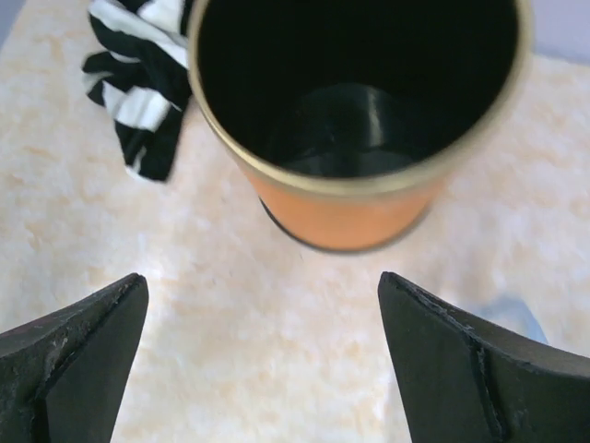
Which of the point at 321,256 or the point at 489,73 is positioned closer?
the point at 489,73

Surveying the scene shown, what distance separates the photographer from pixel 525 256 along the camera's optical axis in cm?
47.6

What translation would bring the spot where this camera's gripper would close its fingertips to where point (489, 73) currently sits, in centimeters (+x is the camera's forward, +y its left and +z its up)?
(13.7, -14.8, 12.5)

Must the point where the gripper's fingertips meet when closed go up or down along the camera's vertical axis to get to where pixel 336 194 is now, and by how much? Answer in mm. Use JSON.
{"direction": "up", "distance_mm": 38}

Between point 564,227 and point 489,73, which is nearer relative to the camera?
point 489,73

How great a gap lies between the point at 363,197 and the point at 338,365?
0.29 meters

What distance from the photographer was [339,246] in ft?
1.52

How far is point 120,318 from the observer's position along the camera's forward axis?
117mm

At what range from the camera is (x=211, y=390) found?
483mm

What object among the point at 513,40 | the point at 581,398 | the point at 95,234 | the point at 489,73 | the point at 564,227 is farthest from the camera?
the point at 95,234

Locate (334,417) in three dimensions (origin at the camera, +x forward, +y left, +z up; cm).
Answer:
(46.2, -4.5, -22.8)

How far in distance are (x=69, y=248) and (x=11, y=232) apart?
0.334 feet

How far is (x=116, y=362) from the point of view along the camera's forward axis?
11.4cm

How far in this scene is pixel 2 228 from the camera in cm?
55.9

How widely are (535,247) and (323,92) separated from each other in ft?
1.06

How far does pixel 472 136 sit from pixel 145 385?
0.47 meters

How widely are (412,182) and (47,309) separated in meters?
0.52

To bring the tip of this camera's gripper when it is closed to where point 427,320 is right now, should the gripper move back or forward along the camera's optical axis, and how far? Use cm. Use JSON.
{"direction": "back", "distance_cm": 4.3}

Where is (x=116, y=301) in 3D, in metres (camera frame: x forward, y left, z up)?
(0.114, 0.053, -0.023)

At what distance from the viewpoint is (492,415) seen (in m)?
0.08

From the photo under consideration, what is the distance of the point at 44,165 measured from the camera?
1.875 ft

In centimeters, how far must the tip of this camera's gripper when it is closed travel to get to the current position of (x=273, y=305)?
35.7

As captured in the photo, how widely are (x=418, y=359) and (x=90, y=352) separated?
0.09 metres

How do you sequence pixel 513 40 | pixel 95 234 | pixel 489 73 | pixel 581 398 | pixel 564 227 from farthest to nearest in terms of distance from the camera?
pixel 95 234
pixel 564 227
pixel 489 73
pixel 513 40
pixel 581 398

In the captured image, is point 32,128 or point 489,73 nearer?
point 489,73

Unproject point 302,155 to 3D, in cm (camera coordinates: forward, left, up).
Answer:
(52.9, -0.9, 8.7)

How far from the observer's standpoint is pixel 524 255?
18.73 inches
